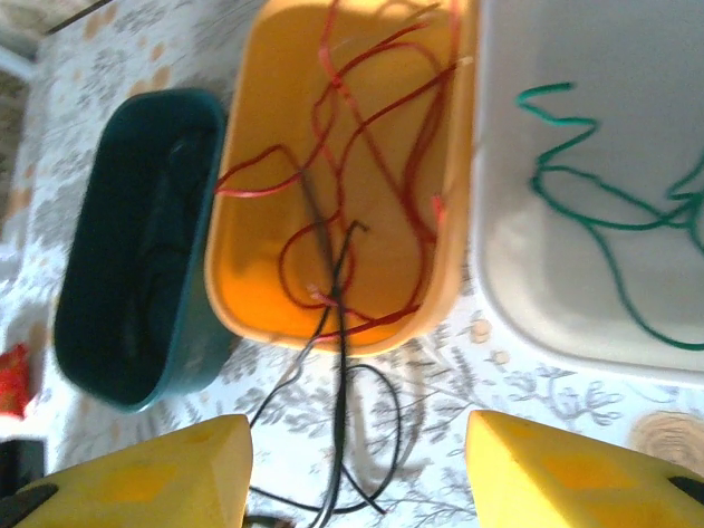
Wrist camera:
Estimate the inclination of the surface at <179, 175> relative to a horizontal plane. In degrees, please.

1 deg.

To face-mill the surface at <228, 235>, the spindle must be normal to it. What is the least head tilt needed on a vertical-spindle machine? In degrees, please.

83 deg.

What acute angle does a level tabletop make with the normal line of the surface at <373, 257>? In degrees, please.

89 deg.

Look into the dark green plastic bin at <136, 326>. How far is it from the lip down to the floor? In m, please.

0.062 metres.

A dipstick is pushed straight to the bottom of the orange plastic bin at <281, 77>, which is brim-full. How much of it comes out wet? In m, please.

0.062 metres.

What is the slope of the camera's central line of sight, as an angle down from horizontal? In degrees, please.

58 deg.

